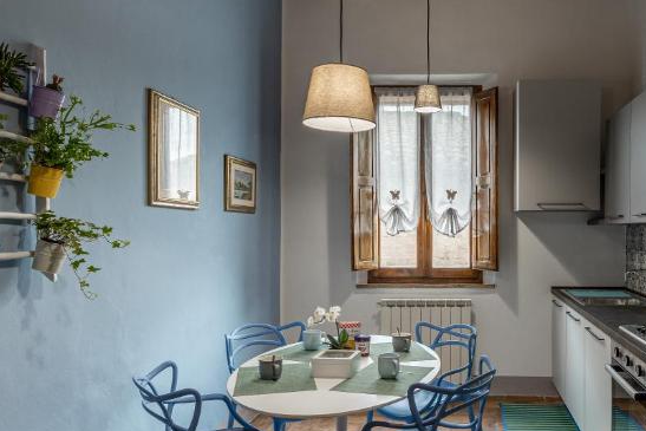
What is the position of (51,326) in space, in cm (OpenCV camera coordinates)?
(-99, 43, 230)

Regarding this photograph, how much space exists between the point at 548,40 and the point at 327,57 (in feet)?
5.99

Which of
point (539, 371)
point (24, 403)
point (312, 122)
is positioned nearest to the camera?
point (24, 403)

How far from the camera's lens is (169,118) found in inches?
123

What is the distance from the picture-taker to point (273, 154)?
183 inches

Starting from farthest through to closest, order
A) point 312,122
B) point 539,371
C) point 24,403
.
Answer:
1. point 539,371
2. point 312,122
3. point 24,403

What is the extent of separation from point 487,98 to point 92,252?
3.04m

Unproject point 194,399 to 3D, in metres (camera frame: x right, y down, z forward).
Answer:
(-0.42, 0.64, 1.99)

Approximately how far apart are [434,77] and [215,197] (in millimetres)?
2069

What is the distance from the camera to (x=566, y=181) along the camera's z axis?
12.4 ft

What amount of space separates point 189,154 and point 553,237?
9.04ft

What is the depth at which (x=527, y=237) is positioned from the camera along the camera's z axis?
4.20 metres

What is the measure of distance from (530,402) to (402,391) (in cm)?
248

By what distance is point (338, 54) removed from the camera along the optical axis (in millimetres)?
4744

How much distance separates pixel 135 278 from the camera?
9.30 ft

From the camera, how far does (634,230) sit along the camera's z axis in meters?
3.85

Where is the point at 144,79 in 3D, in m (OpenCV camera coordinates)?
(-0.83, -0.65, 2.93)

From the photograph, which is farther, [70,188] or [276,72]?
[276,72]

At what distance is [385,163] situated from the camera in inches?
179

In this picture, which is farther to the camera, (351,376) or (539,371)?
(539,371)

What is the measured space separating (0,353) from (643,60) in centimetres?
419

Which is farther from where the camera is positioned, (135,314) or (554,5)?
(554,5)

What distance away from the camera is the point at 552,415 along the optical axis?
371cm
